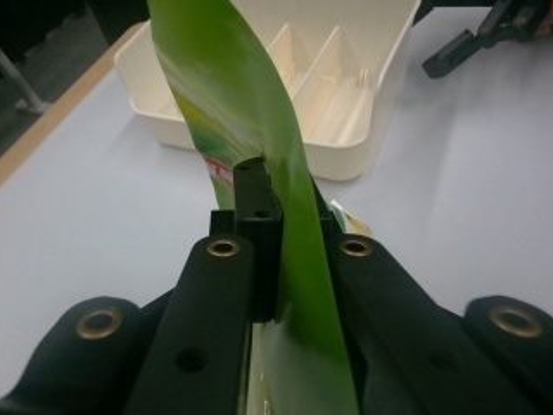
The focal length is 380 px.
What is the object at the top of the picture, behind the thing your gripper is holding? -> A cream tray with dividers
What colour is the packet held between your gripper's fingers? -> The packet is mostly green.
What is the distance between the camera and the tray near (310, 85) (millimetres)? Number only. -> 328
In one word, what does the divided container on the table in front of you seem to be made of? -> Plastic
